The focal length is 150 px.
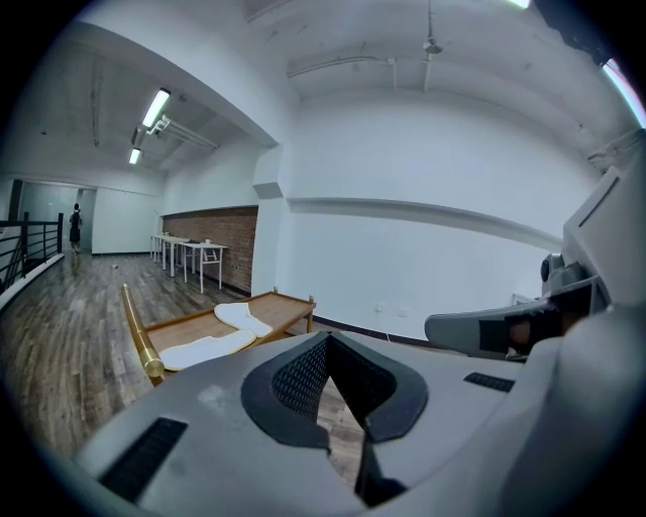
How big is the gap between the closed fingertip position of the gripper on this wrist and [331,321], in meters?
1.785

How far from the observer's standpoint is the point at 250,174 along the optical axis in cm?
202.6

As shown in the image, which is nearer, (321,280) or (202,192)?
(321,280)

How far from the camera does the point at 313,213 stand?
1.809 m

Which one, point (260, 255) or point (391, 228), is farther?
point (260, 255)

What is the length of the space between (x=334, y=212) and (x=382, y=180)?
0.621 m

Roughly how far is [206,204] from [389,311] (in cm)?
353.5

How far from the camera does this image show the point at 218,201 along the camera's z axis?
230.9cm

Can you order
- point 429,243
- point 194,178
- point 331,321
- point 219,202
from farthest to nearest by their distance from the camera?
point 194,178, point 219,202, point 331,321, point 429,243

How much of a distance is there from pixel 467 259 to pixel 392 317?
40.02 inches

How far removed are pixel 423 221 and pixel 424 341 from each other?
4.240 feet

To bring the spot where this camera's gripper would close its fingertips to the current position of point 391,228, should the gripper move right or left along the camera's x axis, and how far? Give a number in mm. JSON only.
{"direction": "right", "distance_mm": 669}

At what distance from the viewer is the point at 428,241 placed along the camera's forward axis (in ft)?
4.562

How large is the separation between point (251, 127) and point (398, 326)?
267.4cm

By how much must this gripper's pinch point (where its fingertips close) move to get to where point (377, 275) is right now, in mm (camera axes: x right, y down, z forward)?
(531, 127, 1468)

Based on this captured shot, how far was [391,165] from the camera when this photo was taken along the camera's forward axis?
1.339 m

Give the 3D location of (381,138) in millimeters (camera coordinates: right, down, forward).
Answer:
(587, -1282, 1350)

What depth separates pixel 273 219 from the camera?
1799 mm

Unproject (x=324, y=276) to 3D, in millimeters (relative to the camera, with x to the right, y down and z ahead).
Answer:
(-19, 210, 1778)

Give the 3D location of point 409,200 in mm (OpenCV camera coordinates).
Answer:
(787, -549, 1302)

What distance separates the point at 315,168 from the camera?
1.611 m

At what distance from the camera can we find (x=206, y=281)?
100.01 inches

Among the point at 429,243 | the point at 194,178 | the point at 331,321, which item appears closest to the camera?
the point at 429,243

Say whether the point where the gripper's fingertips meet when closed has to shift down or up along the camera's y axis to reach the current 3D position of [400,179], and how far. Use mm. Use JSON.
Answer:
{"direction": "up", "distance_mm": 827}

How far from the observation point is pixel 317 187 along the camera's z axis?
5.289ft

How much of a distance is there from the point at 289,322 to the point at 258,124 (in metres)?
1.844

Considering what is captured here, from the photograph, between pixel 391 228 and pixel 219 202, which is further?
pixel 219 202
